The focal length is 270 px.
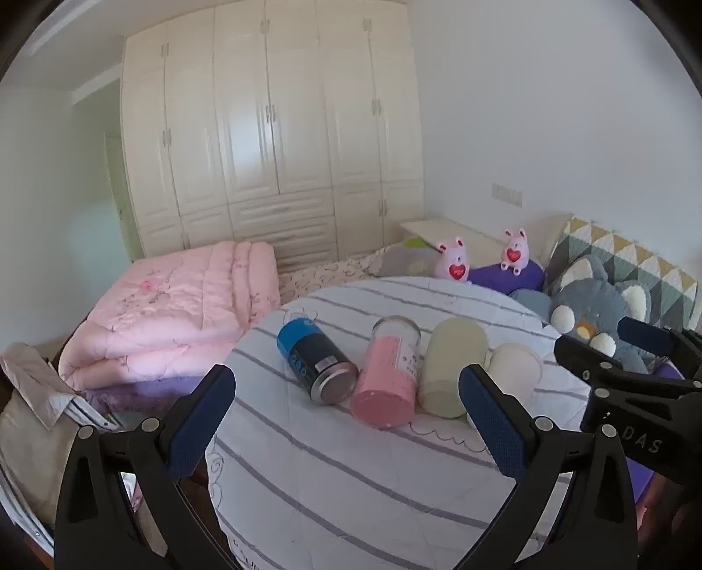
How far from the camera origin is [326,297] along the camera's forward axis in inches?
20.62

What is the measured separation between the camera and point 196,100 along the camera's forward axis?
137.8 cm

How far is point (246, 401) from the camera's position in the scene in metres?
0.307

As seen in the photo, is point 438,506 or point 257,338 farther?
point 257,338

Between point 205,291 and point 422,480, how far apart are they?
3.284 ft

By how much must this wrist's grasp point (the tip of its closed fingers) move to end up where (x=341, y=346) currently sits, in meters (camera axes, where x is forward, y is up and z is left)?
(0.265, -0.050, 0.006)

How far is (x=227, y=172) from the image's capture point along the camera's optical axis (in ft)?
5.557

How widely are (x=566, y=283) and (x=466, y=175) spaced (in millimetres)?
1131

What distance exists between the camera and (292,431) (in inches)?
10.55

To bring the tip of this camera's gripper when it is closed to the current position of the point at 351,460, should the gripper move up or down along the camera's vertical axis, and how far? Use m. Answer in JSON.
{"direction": "down", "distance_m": 0.137}

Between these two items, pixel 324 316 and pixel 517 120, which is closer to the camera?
pixel 324 316

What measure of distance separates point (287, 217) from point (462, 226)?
1272 mm

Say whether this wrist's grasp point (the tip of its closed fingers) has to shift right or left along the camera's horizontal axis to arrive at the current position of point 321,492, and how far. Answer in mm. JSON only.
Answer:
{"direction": "left", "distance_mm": 22}

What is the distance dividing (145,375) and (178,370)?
14.5cm

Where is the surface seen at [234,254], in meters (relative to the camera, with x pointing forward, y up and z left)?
(1.372, 0.190, 0.602)

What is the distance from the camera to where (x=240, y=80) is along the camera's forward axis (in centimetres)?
140.3

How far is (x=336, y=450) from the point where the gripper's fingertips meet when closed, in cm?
17.4

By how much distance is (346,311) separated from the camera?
477 mm

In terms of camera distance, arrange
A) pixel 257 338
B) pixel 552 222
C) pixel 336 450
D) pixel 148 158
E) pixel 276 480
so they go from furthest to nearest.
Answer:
pixel 148 158 > pixel 552 222 > pixel 257 338 > pixel 336 450 > pixel 276 480

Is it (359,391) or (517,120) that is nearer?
(359,391)

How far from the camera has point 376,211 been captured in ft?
6.915

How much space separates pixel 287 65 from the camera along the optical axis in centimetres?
143.6

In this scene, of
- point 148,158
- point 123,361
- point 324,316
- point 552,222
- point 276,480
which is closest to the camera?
point 276,480

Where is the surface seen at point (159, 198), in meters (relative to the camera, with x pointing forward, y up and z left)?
(1.609, 0.682, 1.400)

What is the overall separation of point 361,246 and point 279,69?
1.582m

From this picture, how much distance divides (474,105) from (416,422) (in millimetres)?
1766

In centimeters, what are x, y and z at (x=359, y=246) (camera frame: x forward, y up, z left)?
(219.2, 35.1, -11.2)
